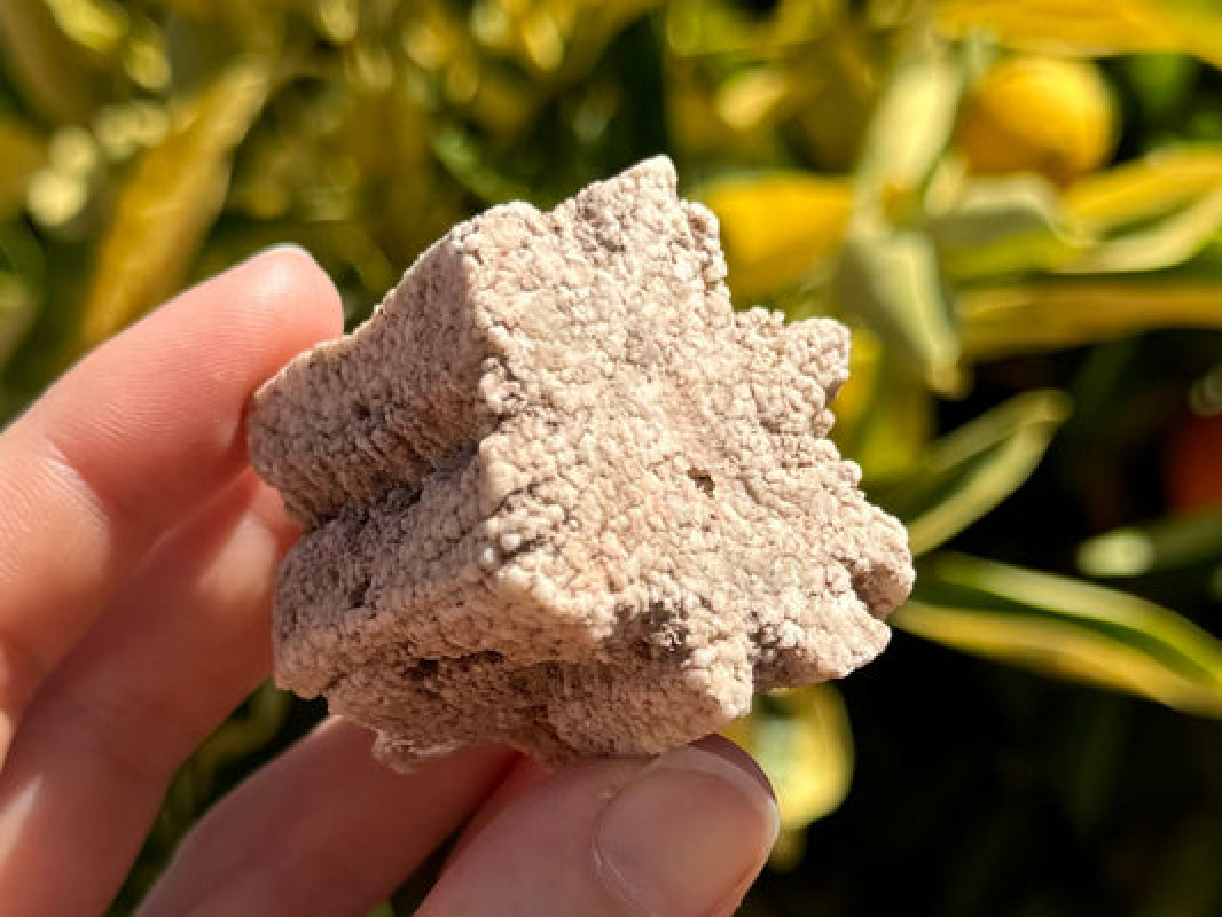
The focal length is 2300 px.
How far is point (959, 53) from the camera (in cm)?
45.7
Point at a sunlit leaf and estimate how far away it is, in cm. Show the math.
Pixel: (170, 202)
Edges: (88, 345), (251, 65)
Size in the image = sqrt((251 - 88)**2 + (345 - 65)**2) = 324 px
Actual size ~ 6.0 cm
Depth = focal length * actual size / size in the image = 2300 * 6.0 / 324 = 42.6 cm
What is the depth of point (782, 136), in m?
0.476
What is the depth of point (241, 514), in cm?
43.4
